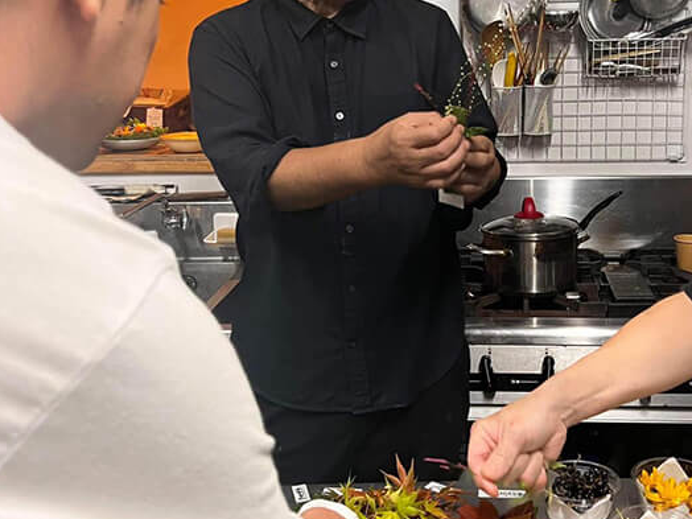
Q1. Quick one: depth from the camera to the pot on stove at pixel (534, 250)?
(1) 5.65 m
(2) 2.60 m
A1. 2

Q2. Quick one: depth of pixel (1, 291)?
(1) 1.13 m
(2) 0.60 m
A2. 1

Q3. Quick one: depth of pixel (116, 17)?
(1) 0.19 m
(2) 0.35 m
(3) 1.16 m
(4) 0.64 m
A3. 3

